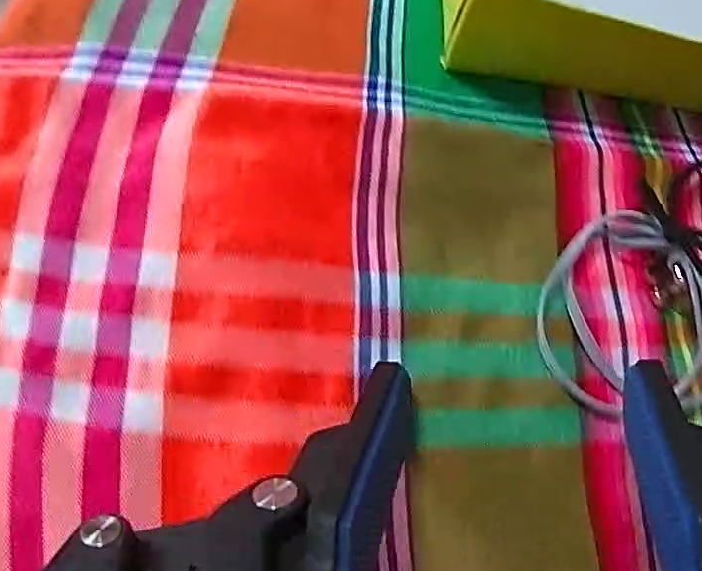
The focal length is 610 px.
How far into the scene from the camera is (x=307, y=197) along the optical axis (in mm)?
144

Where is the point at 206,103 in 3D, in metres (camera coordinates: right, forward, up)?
(-0.039, 0.149, 0.045)

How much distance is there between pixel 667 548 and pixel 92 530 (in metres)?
0.085

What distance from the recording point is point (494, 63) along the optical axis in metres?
0.162

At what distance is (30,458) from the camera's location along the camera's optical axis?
4.47 inches

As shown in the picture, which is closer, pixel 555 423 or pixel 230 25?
pixel 555 423

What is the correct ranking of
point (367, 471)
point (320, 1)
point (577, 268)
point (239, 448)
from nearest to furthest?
point (367, 471)
point (239, 448)
point (577, 268)
point (320, 1)

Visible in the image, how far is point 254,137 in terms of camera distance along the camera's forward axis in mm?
147

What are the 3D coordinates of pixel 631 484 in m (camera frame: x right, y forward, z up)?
(0.064, 0.129, -0.050)

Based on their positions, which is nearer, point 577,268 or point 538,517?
point 538,517

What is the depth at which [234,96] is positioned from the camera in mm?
151

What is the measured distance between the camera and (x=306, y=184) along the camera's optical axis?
145 millimetres

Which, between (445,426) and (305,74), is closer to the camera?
(445,426)

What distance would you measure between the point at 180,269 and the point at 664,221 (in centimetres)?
12.0

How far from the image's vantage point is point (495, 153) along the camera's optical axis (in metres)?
0.155

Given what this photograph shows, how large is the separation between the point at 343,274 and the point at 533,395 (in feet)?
0.170

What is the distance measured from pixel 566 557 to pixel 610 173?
0.343ft

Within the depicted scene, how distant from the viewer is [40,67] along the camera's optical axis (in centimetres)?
14.7

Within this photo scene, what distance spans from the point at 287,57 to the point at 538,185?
0.253 feet

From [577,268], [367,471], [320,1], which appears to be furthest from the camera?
[320,1]

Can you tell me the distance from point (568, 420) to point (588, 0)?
0.148 metres

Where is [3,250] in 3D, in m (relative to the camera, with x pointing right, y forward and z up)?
(-0.085, 0.129, 0.006)

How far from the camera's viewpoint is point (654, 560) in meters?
0.121
